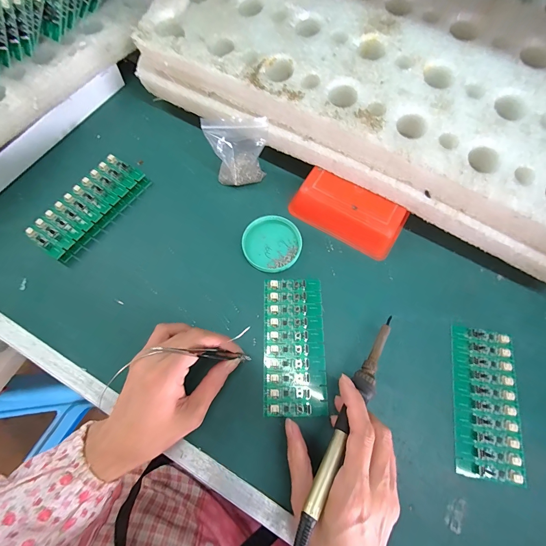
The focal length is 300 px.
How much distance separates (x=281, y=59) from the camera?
1.019 ft

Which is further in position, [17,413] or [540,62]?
[17,413]

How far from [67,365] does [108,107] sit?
13.65 inches

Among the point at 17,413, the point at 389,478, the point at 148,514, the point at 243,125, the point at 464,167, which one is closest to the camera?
the point at 389,478

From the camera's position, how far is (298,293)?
1.109ft

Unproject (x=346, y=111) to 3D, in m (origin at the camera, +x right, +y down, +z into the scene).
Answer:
(0.069, -0.153, 0.289)

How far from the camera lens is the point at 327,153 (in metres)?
0.324

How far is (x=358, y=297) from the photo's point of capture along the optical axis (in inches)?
13.34

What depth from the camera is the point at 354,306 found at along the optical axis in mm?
335

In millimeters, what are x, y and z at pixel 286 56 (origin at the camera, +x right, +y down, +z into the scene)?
(14, -221, 311)

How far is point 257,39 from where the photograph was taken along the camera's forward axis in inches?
12.52

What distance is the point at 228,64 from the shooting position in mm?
311

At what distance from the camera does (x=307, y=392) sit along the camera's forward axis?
0.302 metres

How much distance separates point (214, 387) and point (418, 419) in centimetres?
20.1

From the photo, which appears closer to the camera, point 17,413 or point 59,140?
point 59,140

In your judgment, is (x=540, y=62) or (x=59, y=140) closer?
(x=540, y=62)

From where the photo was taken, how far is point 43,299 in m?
0.337

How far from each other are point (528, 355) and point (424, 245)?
0.153 m

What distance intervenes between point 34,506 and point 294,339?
0.239 m

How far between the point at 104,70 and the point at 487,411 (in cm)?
59.6

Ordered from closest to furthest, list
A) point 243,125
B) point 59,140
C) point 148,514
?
1. point 243,125
2. point 148,514
3. point 59,140

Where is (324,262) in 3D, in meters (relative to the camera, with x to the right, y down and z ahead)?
(0.059, -0.012, 0.351)

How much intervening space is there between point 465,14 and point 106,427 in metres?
0.511
